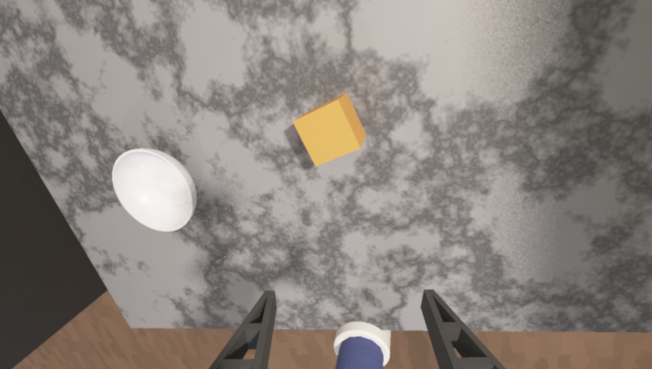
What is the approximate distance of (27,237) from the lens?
0.69m

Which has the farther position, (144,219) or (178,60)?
(144,219)

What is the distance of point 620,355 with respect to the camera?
1.35 m

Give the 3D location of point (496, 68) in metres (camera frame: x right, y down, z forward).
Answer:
(0.174, -0.119, 0.319)

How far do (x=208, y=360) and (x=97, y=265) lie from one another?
5.932ft

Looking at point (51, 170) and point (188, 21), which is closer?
point (188, 21)

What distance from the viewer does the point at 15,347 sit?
64.4cm

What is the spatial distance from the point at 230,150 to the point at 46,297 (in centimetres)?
64.6

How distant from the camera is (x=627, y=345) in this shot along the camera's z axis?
132.7cm

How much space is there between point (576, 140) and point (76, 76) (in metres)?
0.63

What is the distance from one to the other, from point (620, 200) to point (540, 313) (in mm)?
177

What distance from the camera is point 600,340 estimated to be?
1.35 metres

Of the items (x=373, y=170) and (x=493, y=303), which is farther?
(x=493, y=303)

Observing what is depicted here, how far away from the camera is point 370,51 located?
33.9 centimetres

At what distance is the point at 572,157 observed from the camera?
1.100ft

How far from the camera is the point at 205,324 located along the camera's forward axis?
0.59 meters

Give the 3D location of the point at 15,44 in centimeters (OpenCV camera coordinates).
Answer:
(-43.1, -19.5, 43.7)
